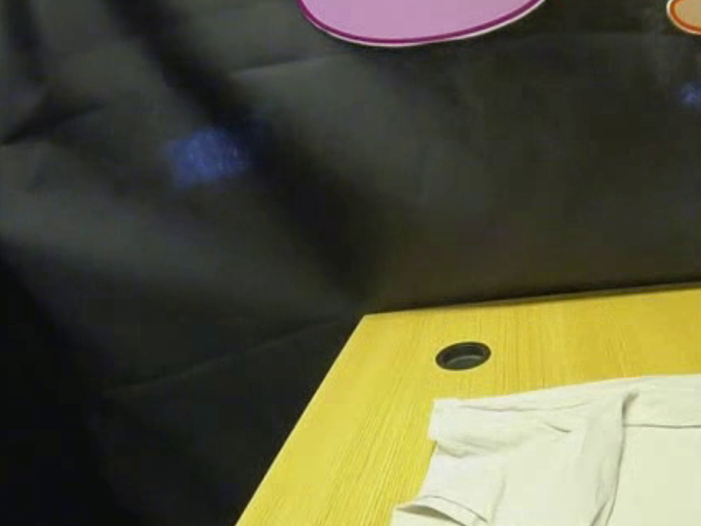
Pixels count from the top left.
What is the direct line distance between the spot at pixel <164, 86> and the black wall cloth located at <167, 173>, in centimeters? Return JSON.

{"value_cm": 10.8}

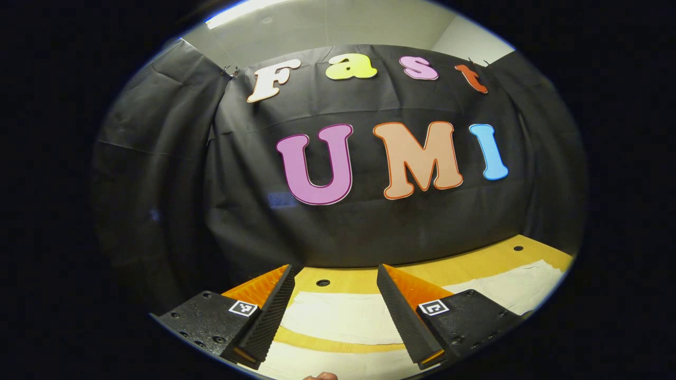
What is the direct line distance between the spot at pixel <372, 70> and the spot at pixel <322, 161>, in centimeters? Return JSON.

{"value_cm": 56.3}

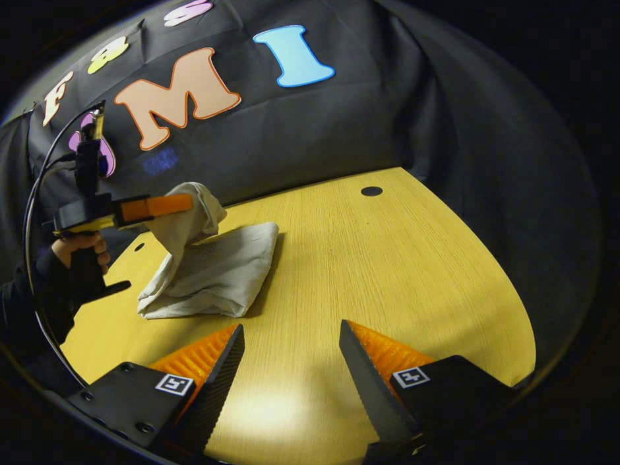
What is the direct line distance between the trousers located at <212, 267> and the spot at pixel <132, 303>, in centimeters? Return JSON.

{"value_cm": 29.0}

